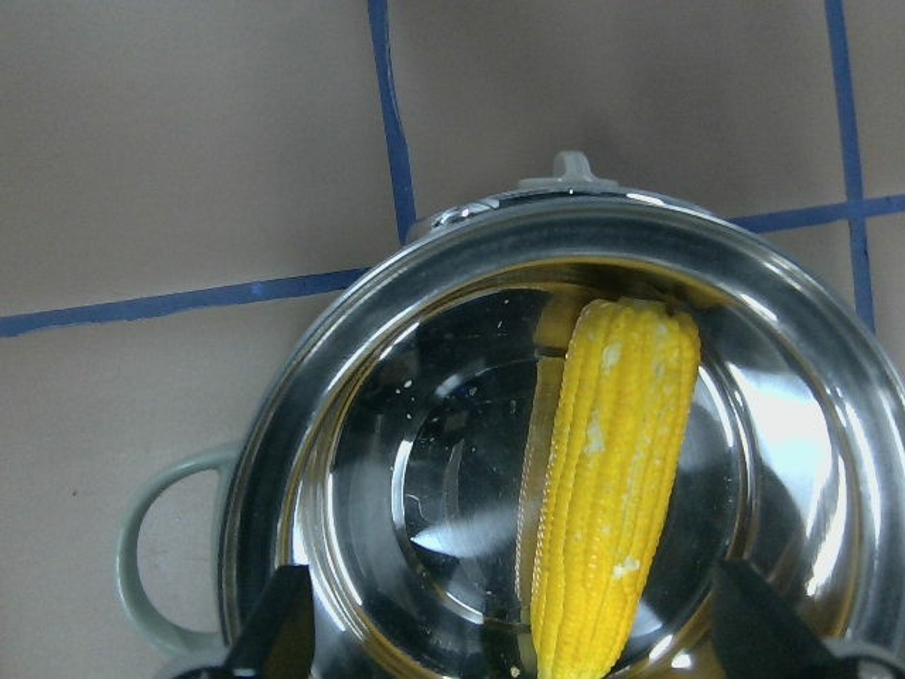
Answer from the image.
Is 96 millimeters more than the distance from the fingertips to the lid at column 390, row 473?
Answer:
no
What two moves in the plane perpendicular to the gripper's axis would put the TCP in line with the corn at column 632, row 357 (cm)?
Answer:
Move 5.4 centimeters to the right and 4.1 centimeters up.
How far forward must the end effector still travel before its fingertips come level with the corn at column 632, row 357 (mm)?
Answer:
Looks like 94 millimeters.
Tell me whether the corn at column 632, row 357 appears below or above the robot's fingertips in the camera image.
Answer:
The corn at column 632, row 357 appears above the robot's fingertips in the camera image.
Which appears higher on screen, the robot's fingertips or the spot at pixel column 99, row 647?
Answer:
In the photo, the robot's fingertips appear higher than the spot at pixel column 99, row 647.
